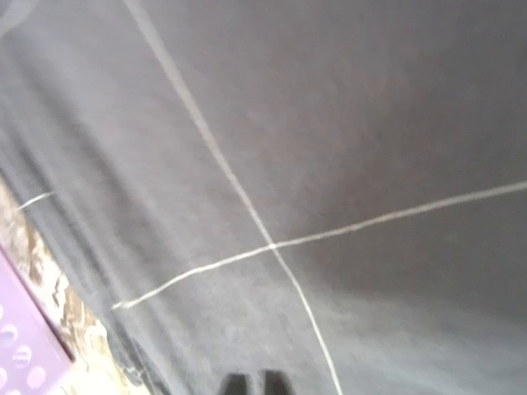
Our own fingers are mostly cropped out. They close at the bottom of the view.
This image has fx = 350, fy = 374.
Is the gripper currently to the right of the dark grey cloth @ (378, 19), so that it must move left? Nope
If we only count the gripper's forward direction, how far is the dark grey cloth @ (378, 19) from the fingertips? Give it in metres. Around 0.02m
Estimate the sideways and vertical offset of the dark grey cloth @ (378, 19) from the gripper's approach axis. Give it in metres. 0.02m to the right / 0.08m up
